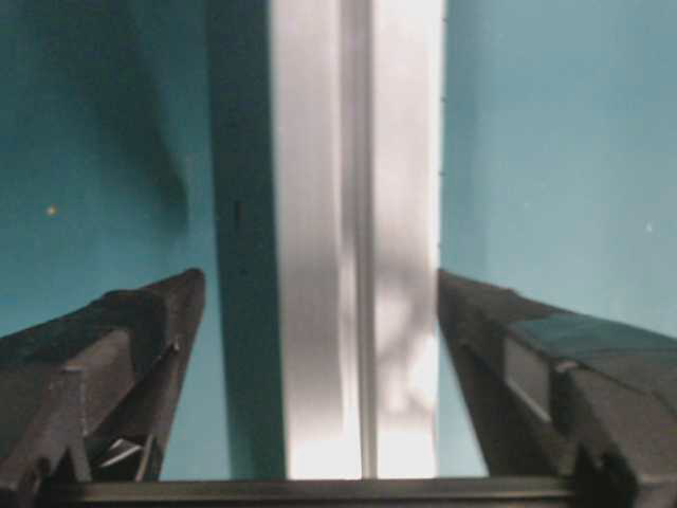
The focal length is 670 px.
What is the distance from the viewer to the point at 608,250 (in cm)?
18.1

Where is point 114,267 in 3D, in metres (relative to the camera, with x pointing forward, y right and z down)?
(0.185, -0.058, 0.005)

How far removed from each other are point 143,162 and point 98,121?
0.02 metres

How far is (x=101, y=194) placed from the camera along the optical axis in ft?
0.59

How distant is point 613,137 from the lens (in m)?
0.18

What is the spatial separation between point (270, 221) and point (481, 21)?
7.5 centimetres

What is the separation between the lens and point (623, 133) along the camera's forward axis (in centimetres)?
17.5

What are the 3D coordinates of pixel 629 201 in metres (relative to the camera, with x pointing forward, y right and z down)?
(0.179, 0.081, -0.013)

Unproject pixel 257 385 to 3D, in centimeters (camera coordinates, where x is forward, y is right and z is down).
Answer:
(19.1, -1.9, 3.9)

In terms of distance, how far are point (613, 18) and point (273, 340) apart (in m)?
0.12

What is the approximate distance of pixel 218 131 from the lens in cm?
17.8

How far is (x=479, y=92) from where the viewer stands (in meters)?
0.17

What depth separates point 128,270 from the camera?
0.608ft

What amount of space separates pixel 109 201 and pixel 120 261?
0.02 metres

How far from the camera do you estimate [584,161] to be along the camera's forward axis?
17.7 centimetres

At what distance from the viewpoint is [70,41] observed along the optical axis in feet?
0.57

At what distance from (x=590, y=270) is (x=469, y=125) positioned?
52mm

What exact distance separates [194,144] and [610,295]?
0.394 feet
